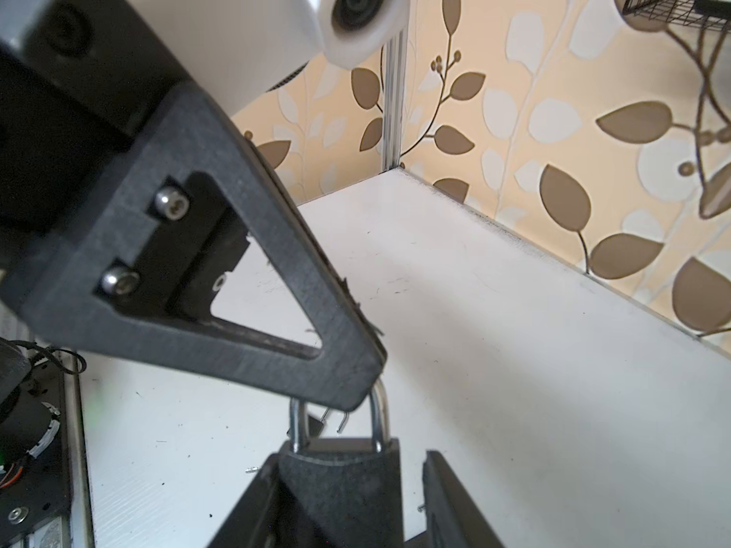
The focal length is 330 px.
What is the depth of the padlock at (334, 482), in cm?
8.2
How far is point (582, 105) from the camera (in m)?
0.487
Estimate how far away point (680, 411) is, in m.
0.382
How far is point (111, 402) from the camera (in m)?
0.400
